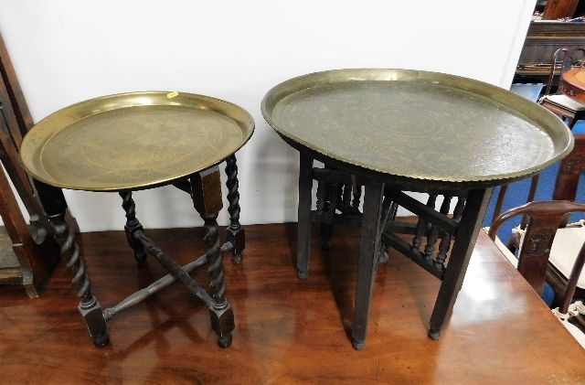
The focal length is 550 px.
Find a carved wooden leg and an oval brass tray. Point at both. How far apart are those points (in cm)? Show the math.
Carved wooden leg: at (214, 252), depth ~ 133.4 cm
Oval brass tray: at (418, 124), depth ~ 139.4 cm
Difference across the image ~ 60.2 cm
Depth difference = 139.4 - 133.4 = 6.0 cm
Total distance = sqrt(difference across the image**2 + depth difference**2) = sqrt(60.2**2 + 6.0**2) = 60.5 cm
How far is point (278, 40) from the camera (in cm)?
164.3
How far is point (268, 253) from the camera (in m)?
1.821
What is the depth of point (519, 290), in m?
1.665
